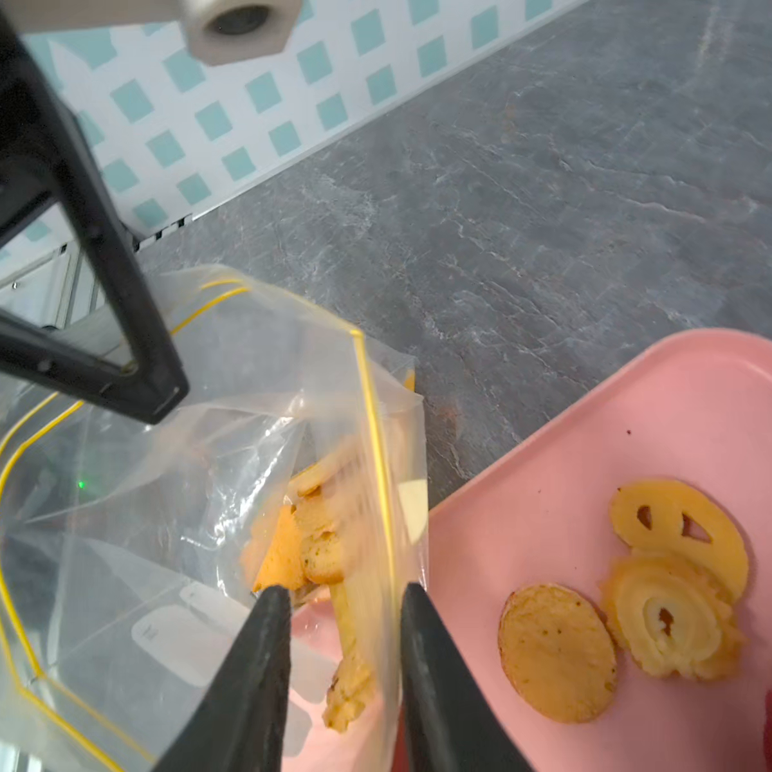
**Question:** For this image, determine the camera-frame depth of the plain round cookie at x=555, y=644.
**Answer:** ~6.5 in

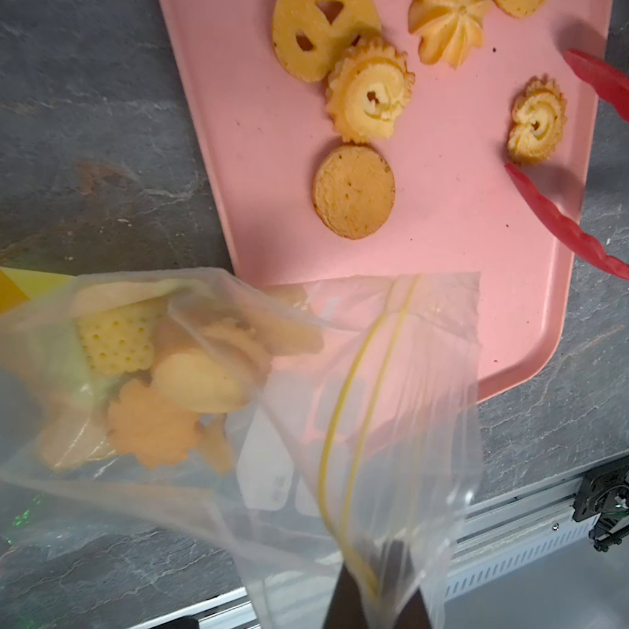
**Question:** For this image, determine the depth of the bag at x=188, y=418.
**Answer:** ~7.0 in

